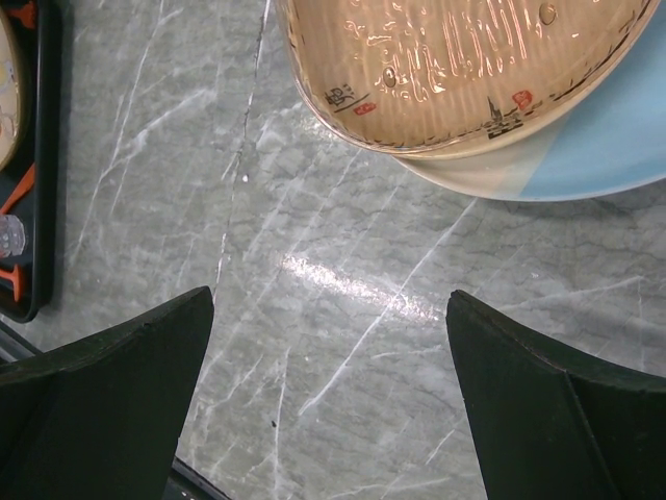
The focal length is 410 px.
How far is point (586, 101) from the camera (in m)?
0.16
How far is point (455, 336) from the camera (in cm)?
13.8
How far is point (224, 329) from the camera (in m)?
0.32
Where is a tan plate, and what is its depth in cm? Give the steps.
Position in the image: (417, 78)
Endpoints: (297, 79), (602, 79)
Apparent span = 602 − 297 = 305 px
True span ≈ 12.6 cm
Distance from the camera = focal length × true span ÷ apparent span = 410 × 12.6 ÷ 305 = 16.9 cm
